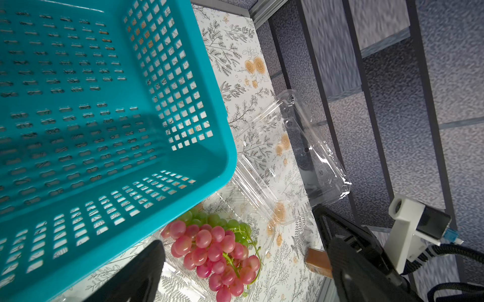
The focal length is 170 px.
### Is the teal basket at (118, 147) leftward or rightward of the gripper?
left

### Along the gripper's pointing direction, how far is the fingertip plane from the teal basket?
0.119 m

